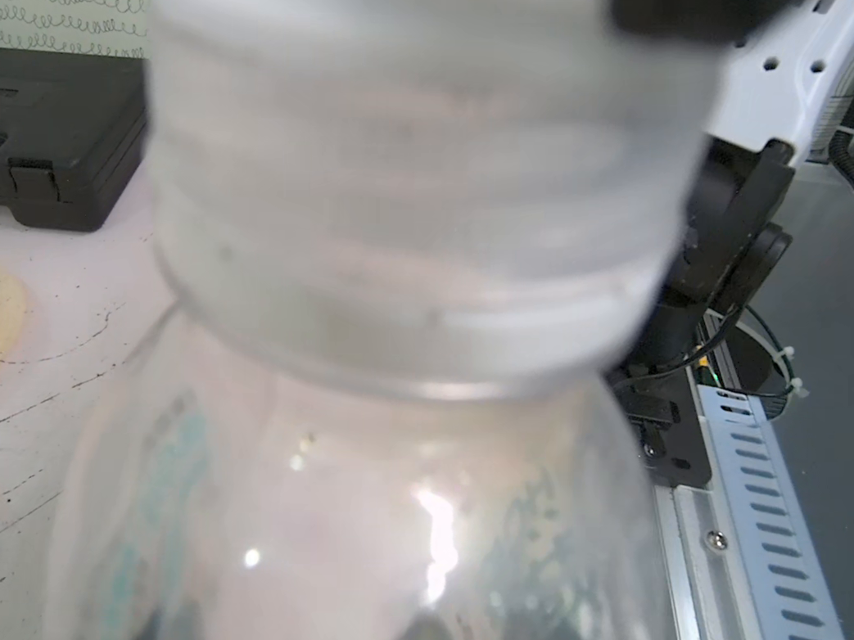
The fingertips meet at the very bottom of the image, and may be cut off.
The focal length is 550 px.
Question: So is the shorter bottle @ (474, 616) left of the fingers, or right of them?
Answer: right

